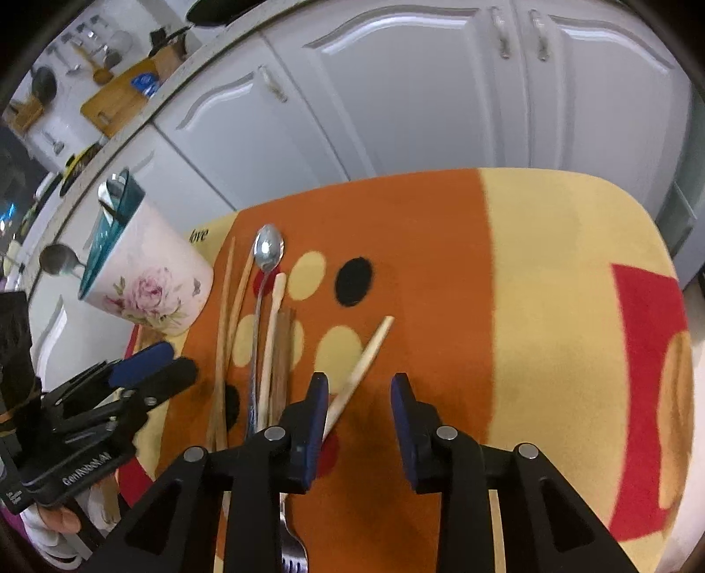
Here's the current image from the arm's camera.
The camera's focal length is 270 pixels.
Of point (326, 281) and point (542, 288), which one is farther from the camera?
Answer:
Point (326, 281) is the farther one.
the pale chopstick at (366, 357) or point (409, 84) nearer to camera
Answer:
Pretty sure it's the pale chopstick at (366, 357).
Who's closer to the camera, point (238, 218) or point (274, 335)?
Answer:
Point (274, 335) is the nearer one.
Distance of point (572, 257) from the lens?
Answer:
Looks like 12.5 cm.
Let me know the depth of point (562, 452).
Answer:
Its depth is about 8.9 cm.
